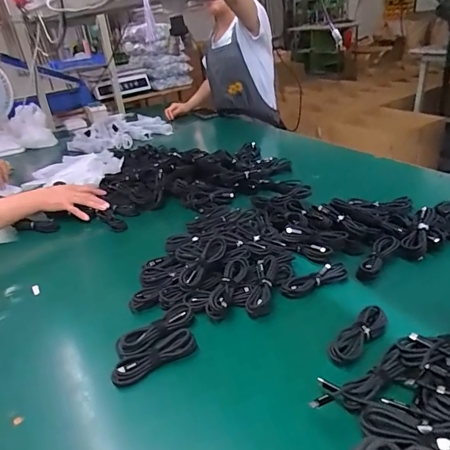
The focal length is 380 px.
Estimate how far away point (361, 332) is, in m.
0.486
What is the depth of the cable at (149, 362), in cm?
50.1
